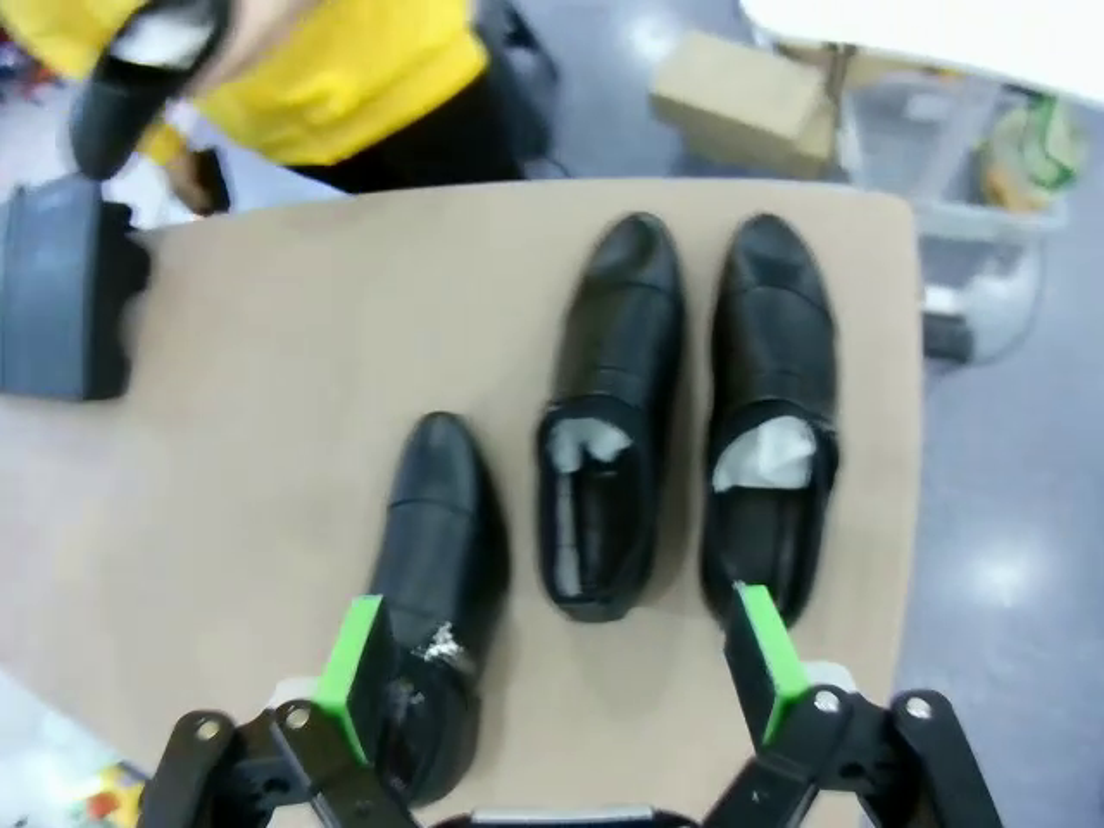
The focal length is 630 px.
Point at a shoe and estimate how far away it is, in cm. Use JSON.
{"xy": [608, 414], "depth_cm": 33.4}
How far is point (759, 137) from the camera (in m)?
1.19
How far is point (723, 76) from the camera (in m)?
1.19
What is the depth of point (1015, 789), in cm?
95.6
